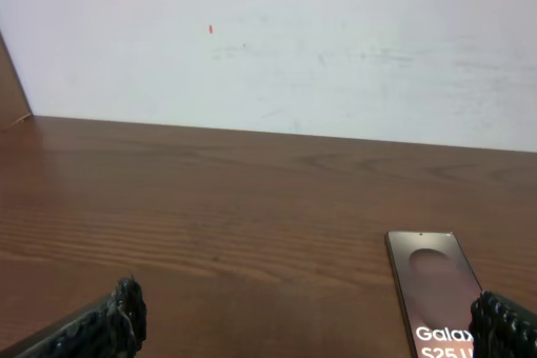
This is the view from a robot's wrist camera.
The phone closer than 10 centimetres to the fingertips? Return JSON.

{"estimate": false}

